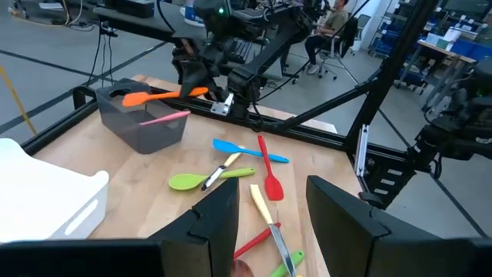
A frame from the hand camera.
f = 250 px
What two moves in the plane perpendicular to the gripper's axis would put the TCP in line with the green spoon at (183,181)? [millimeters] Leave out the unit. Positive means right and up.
-140, -191

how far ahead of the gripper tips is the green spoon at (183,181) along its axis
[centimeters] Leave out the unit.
34.3

